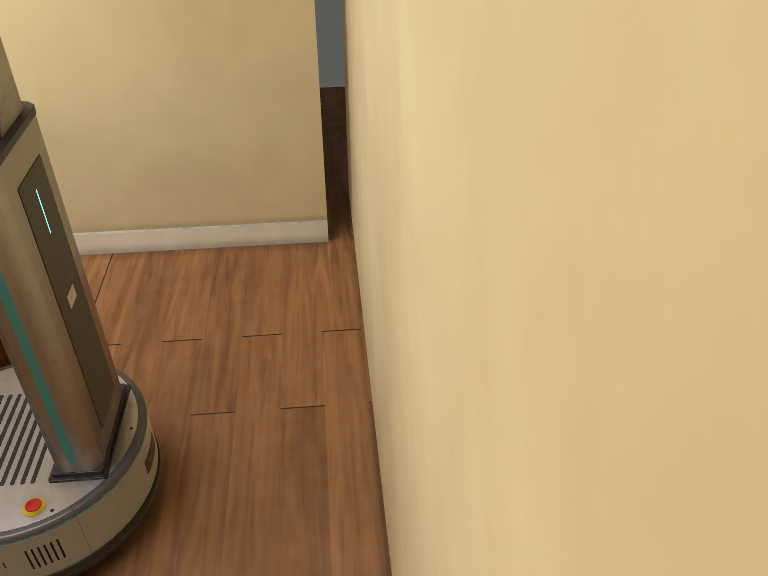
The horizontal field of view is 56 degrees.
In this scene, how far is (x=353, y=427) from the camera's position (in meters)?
2.055

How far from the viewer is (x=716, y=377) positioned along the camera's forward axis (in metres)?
0.197

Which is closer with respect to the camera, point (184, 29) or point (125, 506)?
point (125, 506)

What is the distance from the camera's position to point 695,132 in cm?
20.0

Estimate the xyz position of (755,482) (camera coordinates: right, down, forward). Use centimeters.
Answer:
(9.3, 4.9, 18.1)

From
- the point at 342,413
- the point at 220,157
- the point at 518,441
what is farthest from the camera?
the point at 220,157

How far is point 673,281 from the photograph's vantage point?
21.8 cm

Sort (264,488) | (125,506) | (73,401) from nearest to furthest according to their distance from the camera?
(73,401), (125,506), (264,488)

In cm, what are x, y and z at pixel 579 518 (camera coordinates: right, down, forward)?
(8.6, 10.1, 31.8)

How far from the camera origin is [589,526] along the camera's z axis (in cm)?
30.6

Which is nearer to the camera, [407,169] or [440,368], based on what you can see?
[440,368]

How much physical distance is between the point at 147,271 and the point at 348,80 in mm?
1008

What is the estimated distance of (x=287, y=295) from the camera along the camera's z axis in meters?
2.543

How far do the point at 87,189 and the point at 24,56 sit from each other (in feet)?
1.614

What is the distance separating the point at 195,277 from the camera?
103.52 inches

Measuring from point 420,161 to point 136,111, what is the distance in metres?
1.946

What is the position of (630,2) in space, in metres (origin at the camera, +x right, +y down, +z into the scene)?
(0.081, -0.093, 0.236)

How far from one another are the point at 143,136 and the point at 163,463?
45.70 inches

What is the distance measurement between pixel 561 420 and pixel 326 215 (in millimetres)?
2466

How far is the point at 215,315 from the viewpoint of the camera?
2.456 meters

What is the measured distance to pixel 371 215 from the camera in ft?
5.427

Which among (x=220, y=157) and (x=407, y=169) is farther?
(x=220, y=157)

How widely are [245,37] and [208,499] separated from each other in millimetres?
1430
